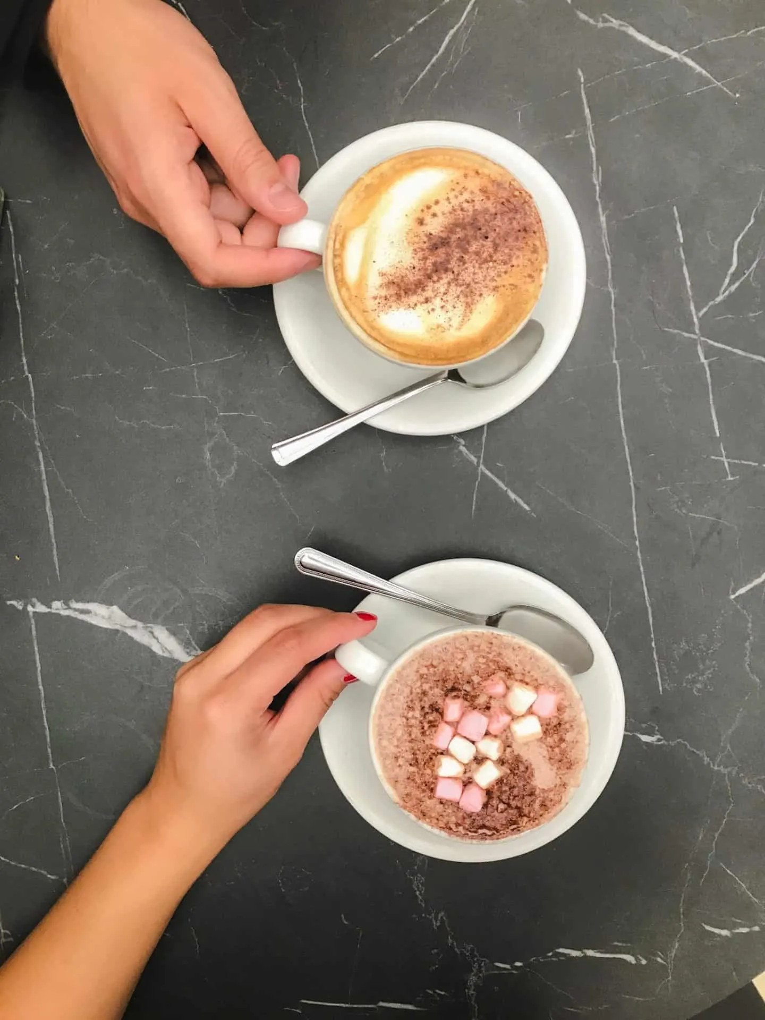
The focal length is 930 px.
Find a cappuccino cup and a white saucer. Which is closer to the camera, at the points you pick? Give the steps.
Cappuccino cup: pixel (432, 256), depth ≈ 39.9 cm
White saucer: pixel (381, 374), depth ≈ 44.5 cm
Depths: 39.9 < 44.5
Closer to the camera: cappuccino cup
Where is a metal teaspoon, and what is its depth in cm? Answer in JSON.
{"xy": [503, 620], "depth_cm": 45.0}
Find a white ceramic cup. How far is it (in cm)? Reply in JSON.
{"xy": [598, 753], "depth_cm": 44.8}
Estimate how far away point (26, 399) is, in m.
0.486
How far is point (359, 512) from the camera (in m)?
0.482
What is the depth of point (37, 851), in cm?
49.5
